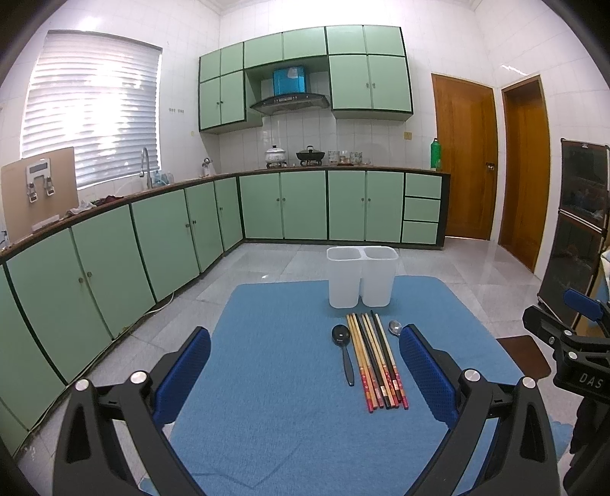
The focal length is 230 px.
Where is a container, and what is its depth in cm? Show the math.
Pixel: (344, 262)
Edges: (344, 246), (344, 308)
Apparent size = 308 - 246 = 62 px
True size ~ 13.6 cm
Depth = focal length * true size / apparent size = 230 * 13.6 / 62 = 50.5 cm
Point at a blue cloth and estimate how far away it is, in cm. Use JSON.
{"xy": [272, 417], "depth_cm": 27.0}
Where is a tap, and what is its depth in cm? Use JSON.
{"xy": [145, 152], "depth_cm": 143.2}
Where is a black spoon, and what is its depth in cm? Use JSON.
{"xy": [339, 331], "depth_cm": 42.4}
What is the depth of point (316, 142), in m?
2.428
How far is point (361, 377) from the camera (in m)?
0.330
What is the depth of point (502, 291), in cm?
131.1
